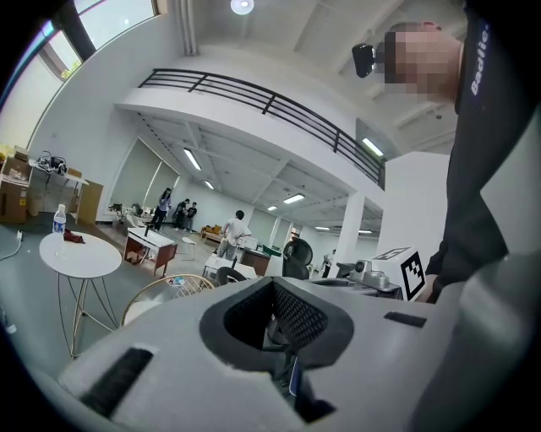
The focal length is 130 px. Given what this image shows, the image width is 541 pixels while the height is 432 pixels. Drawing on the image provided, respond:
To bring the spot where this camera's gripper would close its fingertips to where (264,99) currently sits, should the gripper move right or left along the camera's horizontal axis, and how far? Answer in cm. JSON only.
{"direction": "left", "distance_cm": 14.0}

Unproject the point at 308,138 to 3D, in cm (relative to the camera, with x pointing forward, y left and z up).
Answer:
(183.0, -59.3, 123.0)

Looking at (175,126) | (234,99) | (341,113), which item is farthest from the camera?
(341,113)

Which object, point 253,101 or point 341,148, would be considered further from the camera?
point 341,148

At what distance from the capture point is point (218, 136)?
7.380 ft

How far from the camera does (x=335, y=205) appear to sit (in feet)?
11.049

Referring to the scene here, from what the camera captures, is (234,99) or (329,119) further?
(329,119)

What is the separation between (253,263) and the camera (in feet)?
11.288

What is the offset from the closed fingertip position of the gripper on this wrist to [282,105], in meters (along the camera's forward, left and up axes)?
(1.870, -0.212, 2.159)

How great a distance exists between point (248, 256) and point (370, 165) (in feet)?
13.062

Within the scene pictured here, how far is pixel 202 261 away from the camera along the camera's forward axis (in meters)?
3.242

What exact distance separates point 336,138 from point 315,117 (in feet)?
1.983

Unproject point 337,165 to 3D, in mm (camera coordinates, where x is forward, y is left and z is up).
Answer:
(1943, -1127, 839)

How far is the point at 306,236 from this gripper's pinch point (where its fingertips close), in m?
5.427

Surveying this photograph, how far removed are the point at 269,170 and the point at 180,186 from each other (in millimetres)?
4542

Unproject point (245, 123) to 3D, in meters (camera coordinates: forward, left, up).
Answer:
(1.609, 0.373, 1.339)

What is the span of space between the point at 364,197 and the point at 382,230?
33.18 inches

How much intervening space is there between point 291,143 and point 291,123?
65.6 cm

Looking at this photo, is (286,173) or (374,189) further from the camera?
(286,173)

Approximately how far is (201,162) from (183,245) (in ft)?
9.202

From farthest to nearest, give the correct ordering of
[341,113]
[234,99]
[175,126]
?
[341,113] → [175,126] → [234,99]

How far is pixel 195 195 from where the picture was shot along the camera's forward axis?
5152 mm

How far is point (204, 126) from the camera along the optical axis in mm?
2017

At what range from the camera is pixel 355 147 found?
7.957ft

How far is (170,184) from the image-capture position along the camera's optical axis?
487.0cm

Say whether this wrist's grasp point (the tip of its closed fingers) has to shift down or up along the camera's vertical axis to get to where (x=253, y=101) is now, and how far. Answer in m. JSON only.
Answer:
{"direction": "up", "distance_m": 2.134}

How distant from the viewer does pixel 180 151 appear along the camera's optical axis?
3.475 m
